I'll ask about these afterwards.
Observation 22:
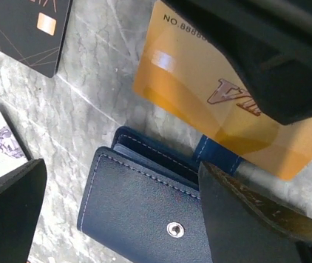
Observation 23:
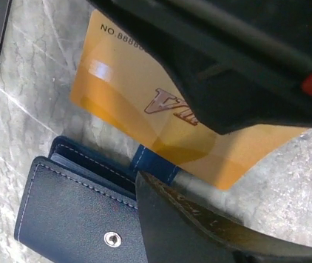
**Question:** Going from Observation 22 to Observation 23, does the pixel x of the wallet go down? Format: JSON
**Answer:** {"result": "yes"}

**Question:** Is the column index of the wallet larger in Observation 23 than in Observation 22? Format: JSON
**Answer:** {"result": "no"}

